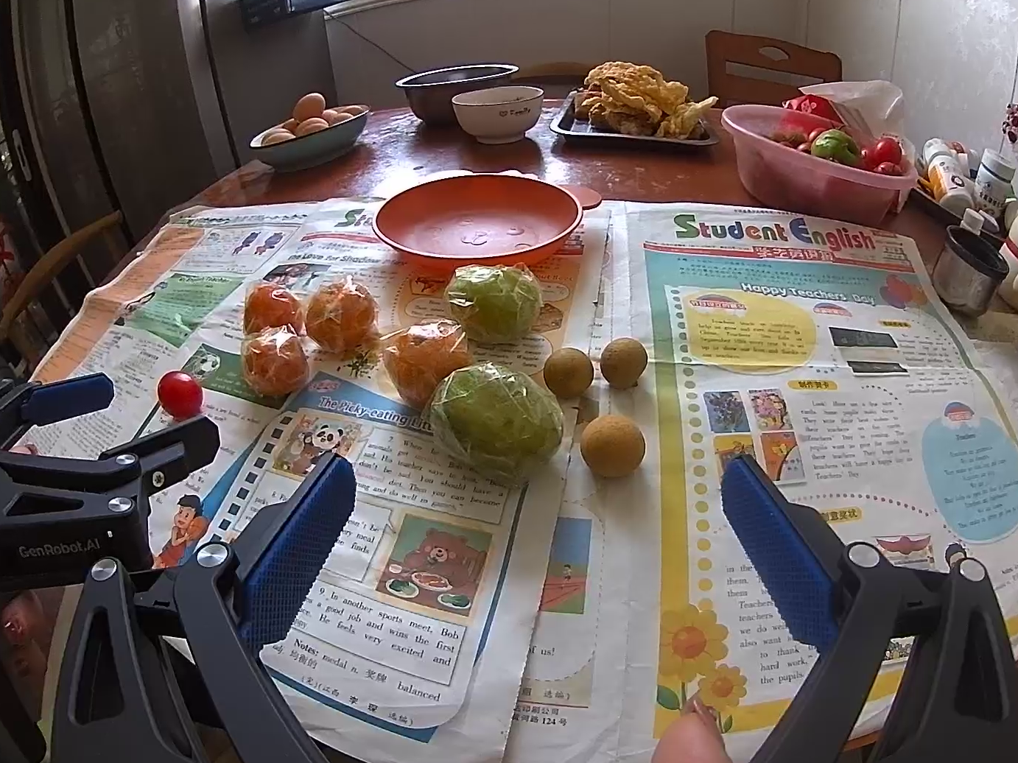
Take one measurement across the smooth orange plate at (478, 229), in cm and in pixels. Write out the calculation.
Real span: about 15.0 cm
Edge pixels: (377, 235), (581, 208)
Span in pixels = sqrt((581 - 377)^2 + (235 - 208)^2) = 206 px
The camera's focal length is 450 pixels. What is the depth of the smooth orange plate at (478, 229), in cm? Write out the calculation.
Depth = focal length * real span / span in pixels = 450 * 15.0 / 206 = 32.8 cm
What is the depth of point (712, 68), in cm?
97.9
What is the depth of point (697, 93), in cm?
121.2
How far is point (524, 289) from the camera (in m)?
0.232
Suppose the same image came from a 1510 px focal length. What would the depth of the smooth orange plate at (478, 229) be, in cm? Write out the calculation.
Depth = focal length * real span / span in pixels = 1510 * 15.0 / 206 = 110.0 cm
